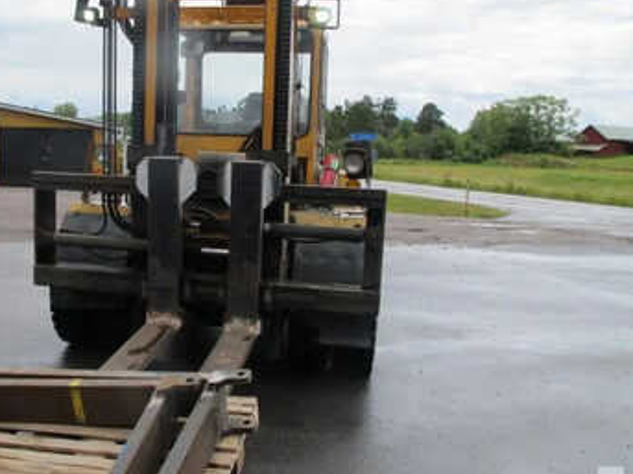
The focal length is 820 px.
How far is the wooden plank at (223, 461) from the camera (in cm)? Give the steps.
Edge pixels: (209, 459), (235, 462)
Physical span ~ 11.1 cm
Apparent span = sqrt((235 - 209)**2 + (462 - 459)**2) = 26 px
Distance = focal length * physical span / apparent span = 820 * 11.1 / 26 = 350.1 cm
